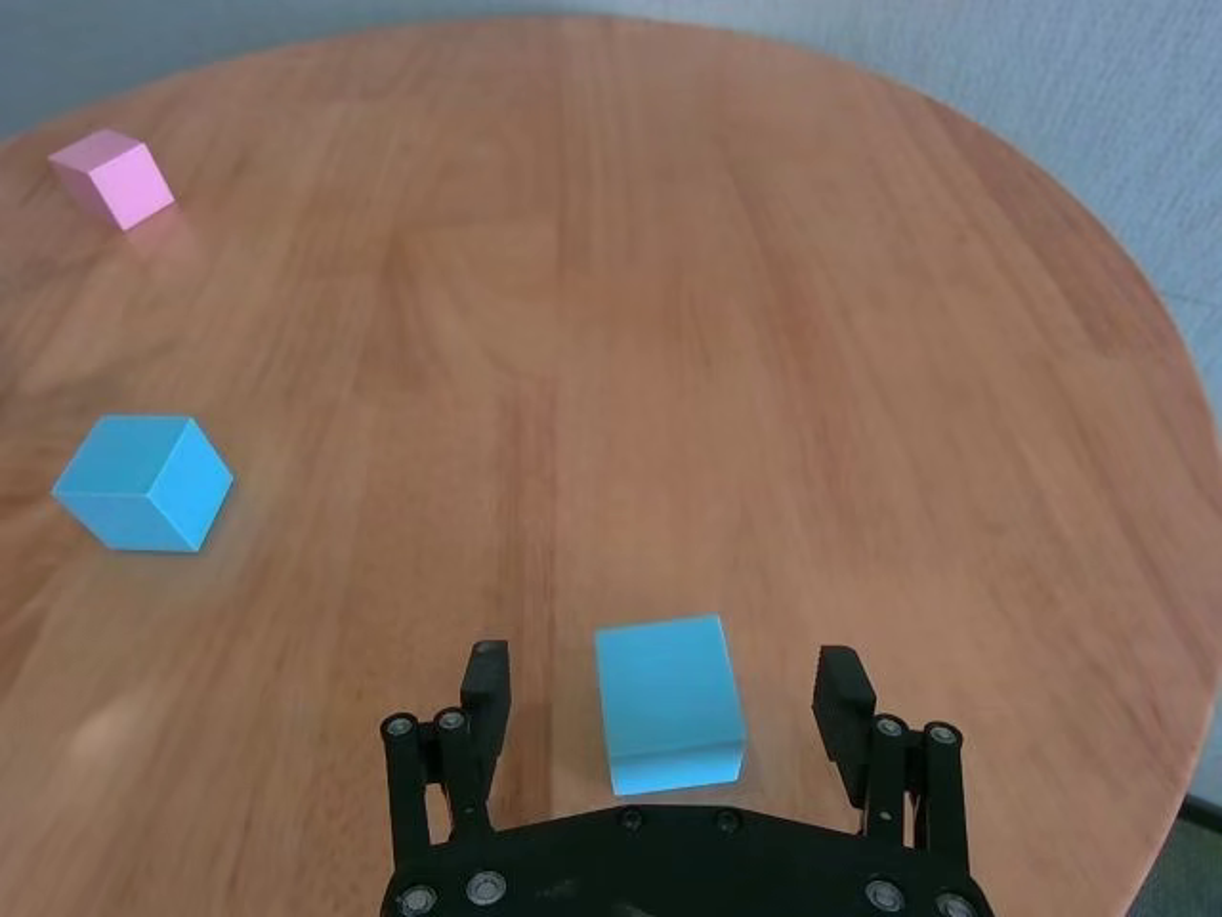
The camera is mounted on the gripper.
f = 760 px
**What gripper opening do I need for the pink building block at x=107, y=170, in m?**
0.042 meters

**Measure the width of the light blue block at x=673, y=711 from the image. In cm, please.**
3.0 centimeters

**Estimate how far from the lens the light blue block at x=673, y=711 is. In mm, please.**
164 millimeters

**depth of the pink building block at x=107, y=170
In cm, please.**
33.4 centimeters

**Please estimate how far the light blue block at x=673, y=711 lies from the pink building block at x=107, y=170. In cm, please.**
34.7 centimeters

